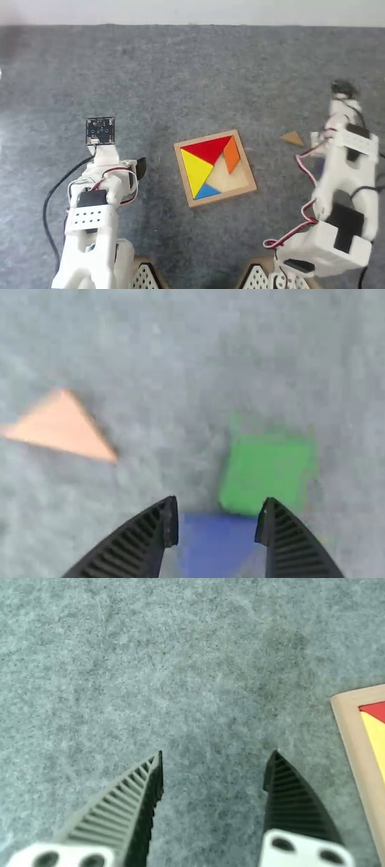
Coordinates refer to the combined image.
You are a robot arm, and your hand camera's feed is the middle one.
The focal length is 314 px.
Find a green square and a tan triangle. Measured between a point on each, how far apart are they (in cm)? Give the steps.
Green square: pixel (269, 473), depth ≈ 14.1 cm
Tan triangle: pixel (59, 425), depth ≈ 13.2 cm
Difference across the image ≈ 9.2 cm
Depth difference = 14.1 − 13.2 = 0.9 cm
Straight-line distance = √(difference across the image² + depth difference²) = √(9.2² + 0.9²) = 9.2 cm
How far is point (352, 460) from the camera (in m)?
0.155
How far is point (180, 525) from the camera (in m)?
0.150
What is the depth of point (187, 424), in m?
0.144
